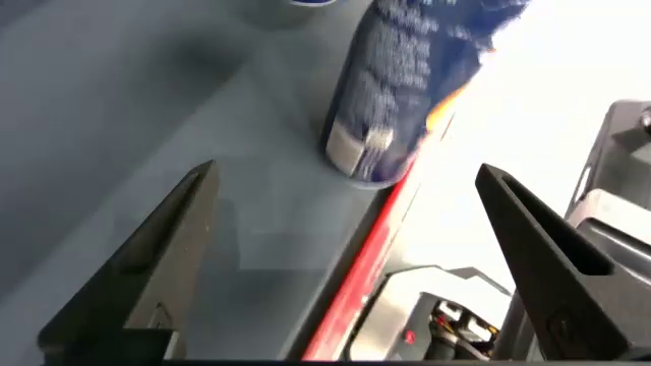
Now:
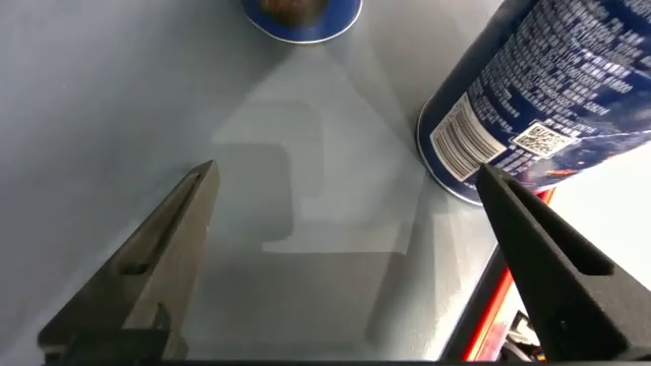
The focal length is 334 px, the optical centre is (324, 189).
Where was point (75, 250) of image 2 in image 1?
[83, 235]
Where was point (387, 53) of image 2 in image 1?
[304, 93]
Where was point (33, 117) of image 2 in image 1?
[45, 145]
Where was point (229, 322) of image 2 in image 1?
[196, 276]
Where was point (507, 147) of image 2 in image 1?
[364, 148]
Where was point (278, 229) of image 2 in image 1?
[229, 213]
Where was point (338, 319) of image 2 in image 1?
[271, 269]
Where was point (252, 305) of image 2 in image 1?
[212, 264]
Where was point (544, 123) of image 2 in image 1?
[374, 131]
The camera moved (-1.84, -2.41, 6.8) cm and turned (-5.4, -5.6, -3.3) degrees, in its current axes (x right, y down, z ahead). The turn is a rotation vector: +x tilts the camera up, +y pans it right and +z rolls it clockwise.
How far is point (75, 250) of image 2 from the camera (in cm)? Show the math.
Match in image 1: (83, 235)
Lens distortion: small
Without the rotation = (83, 235) rotated by (5.4, 5.6, 3.3) degrees = (130, 189)
Shift in y = 189 - 250 = -61 px
Pixels from centre = 189 - 189 = 0 px
Depth = (focal length × move down - pixels from centre × move ahead) / shift = (334 × (-2.41) - 0 × 6.8) / (-61) = (-804.94 - 0) / (-61) = -804.94 / (-61) = 13.2 cm
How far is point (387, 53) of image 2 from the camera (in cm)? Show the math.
Match in image 1: (304, 93)
Lens distortion: small
Without the rotation = (304, 93) rotated by (5.4, 5.6, 3.3) degrees = (343, 58)
Shift in x = 343 - 387 = -44 px
Pixels from centre = 343 - 324 = 19 px
Depth = (focal length × move right - pixels from centre × move ahead) / shift = (334 × (-1.84) - 19 × 6.8) / (-44) = (-614.56 - 129.2) / (-44) = -743.76 / (-44) = 16.9 cm
